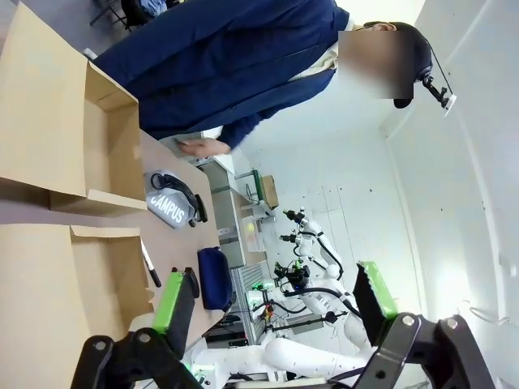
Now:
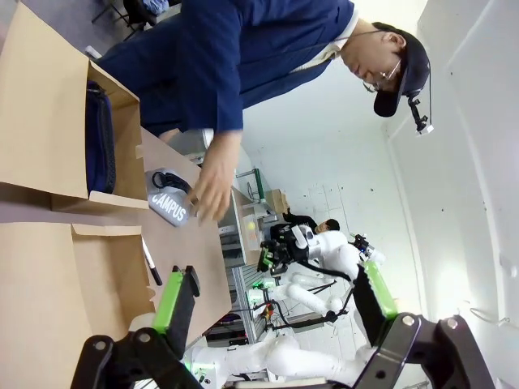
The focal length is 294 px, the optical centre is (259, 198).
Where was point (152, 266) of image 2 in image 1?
[150, 267]
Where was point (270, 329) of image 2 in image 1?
[270, 330]
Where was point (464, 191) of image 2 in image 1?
[463, 191]
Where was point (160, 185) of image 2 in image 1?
[159, 187]
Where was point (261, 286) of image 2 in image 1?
[261, 287]
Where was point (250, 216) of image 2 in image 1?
[249, 218]
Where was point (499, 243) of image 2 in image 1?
[498, 243]
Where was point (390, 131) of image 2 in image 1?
[389, 131]
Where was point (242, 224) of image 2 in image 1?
[241, 225]
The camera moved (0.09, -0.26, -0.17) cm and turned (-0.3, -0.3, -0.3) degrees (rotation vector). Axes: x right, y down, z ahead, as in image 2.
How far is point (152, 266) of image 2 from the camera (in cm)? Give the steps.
In image 1: (150, 267)
Lens distortion: too large to triangulate
Estimated depth ~ 63.4 cm
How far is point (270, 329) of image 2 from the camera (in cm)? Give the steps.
In image 1: (270, 330)
Lens distortion: too large to triangulate
Estimated depth ~ 220.2 cm
